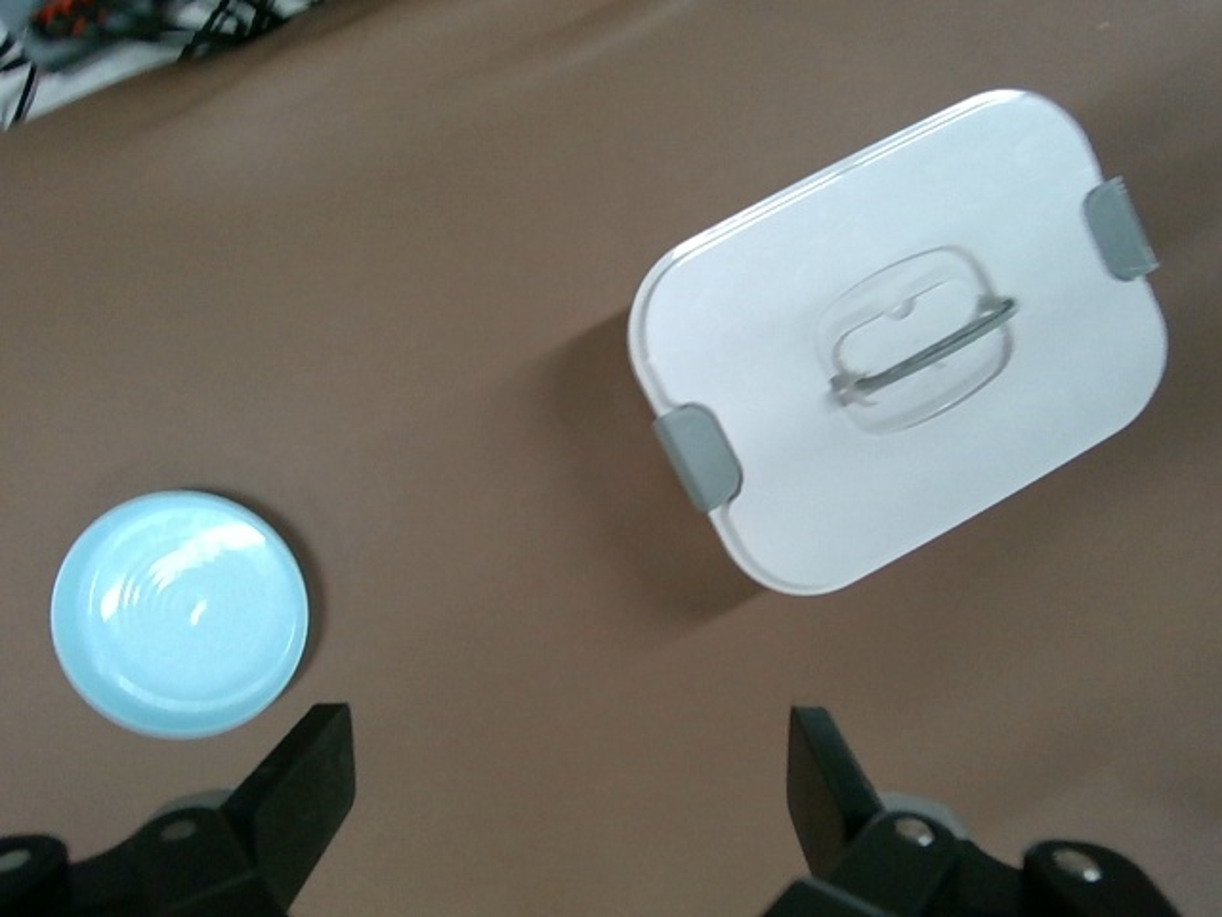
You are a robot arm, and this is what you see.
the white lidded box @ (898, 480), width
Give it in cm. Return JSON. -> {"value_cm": 24.1}
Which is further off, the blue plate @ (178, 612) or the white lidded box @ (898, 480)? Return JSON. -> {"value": "blue plate"}
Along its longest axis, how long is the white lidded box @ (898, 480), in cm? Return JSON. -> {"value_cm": 33.9}
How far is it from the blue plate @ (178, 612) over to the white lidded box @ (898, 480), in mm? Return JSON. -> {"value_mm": 535}
